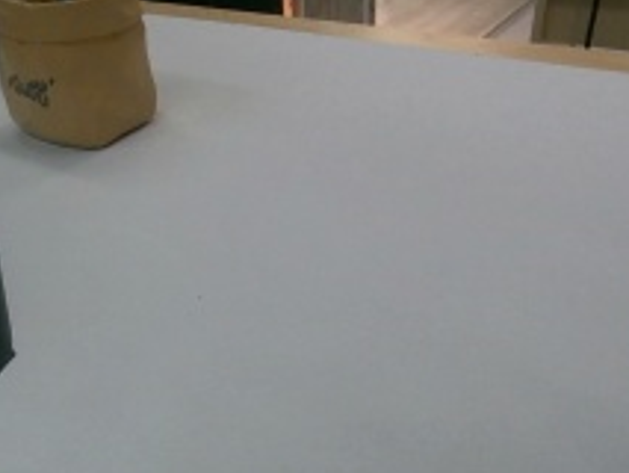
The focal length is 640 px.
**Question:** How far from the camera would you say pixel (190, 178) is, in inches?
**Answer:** 12.1 in

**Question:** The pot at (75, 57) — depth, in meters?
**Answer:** 0.310 m

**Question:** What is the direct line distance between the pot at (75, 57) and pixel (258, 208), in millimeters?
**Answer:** 122 mm

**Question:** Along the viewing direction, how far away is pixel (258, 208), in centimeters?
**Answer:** 28.3 cm

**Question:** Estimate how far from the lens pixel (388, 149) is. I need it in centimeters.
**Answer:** 32.5 cm

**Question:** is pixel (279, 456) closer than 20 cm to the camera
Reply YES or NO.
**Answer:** YES

